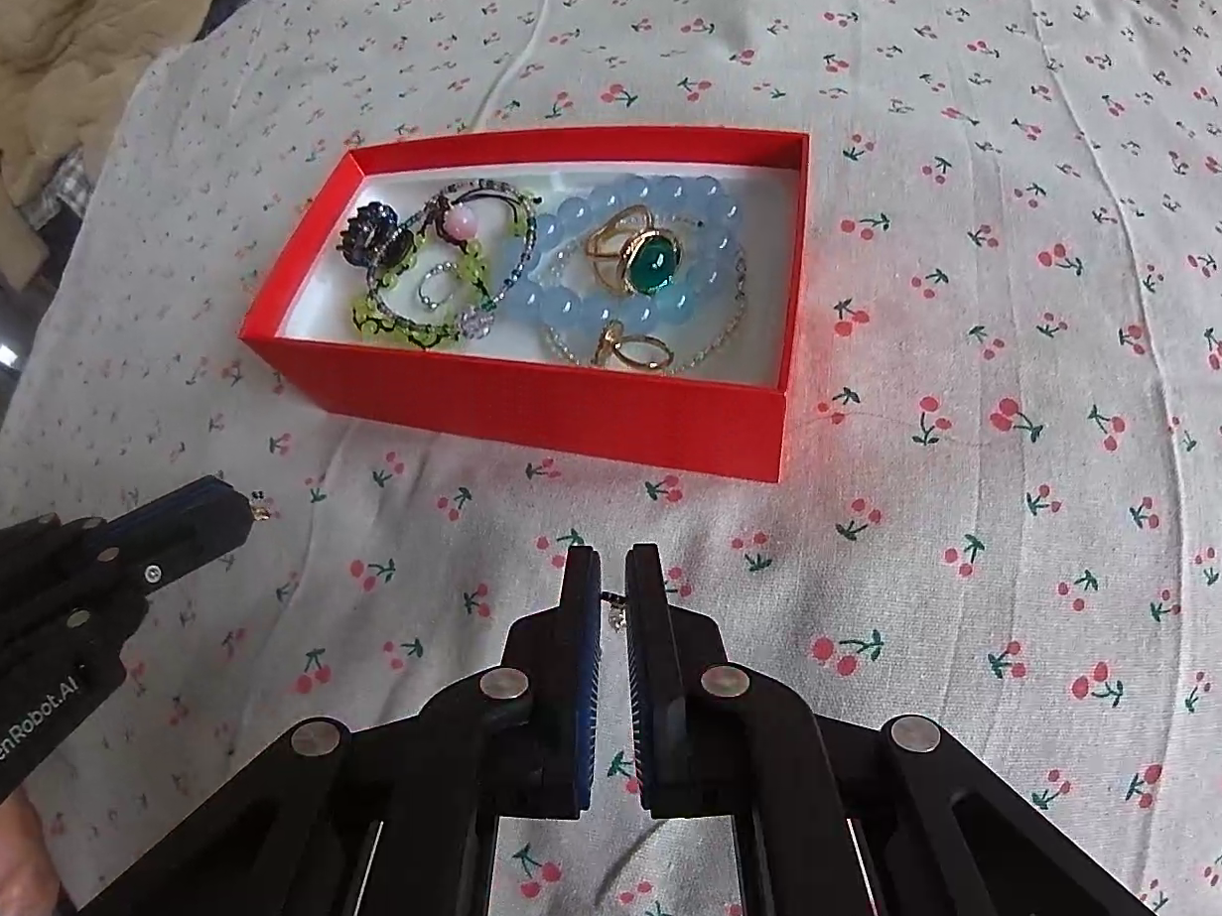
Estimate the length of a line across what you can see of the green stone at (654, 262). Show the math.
Real size ≈ 1.8 cm
Edges: (639, 293), (668, 236)
Apparent size = sqrt((668 - 639)^2 + (293 - 236)^2) = 64 px
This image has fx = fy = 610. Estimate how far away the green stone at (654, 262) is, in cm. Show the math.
Depth = focal length * real size / apparent size = 610 * 1.8 / 64 = 17.2 cm
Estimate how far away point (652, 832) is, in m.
0.135
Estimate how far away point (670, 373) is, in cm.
16.2
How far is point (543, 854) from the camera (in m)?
0.137
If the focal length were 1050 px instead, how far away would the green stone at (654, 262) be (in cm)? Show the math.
Depth = focal length * real size / apparent size = 1050 * 1.8 / 64 = 29.5 cm
